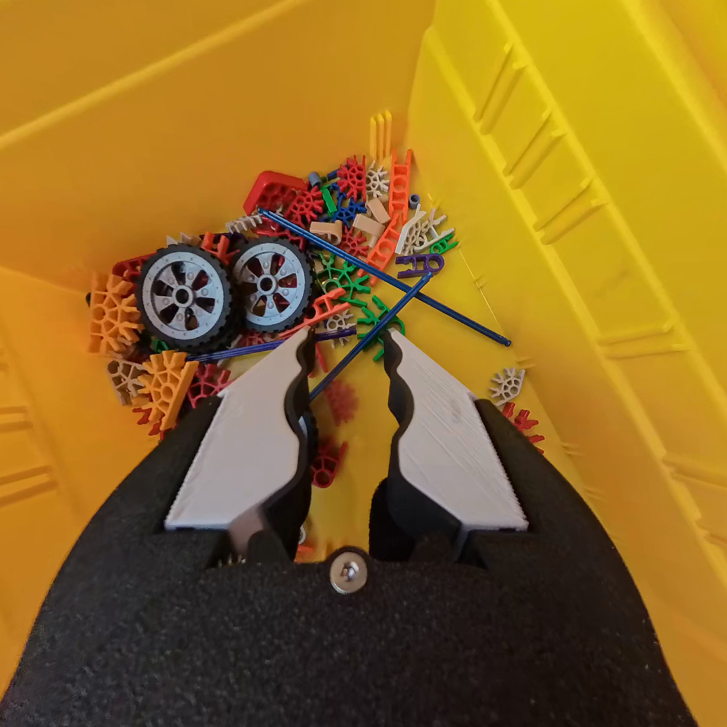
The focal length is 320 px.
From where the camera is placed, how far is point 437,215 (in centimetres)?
17.0

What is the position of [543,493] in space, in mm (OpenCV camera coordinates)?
(38, 28, 70)

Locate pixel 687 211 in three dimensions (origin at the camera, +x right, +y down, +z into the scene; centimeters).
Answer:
(7.6, -3.6, 7.9)

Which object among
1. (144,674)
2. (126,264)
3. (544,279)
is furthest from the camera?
(126,264)

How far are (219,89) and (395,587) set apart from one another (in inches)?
5.81

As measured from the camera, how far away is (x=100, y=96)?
94mm

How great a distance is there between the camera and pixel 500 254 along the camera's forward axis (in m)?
0.142

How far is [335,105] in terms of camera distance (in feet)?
0.440

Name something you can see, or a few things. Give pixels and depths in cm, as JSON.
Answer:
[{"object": "yellow bin", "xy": [177, 126], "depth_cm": 11.2}, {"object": "thin blue rod", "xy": [369, 335], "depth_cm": 15.4}]

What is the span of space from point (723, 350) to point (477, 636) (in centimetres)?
9.5

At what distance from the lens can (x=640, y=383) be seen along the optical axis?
0.360 ft

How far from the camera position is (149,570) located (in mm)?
54

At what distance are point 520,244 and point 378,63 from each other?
8.9 cm

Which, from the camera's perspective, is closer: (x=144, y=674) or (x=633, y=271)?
(x=144, y=674)

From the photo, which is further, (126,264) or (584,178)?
(126,264)

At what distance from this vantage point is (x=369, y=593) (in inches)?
1.95

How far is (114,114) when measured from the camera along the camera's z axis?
10.0cm

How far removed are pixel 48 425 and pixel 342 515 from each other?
126mm
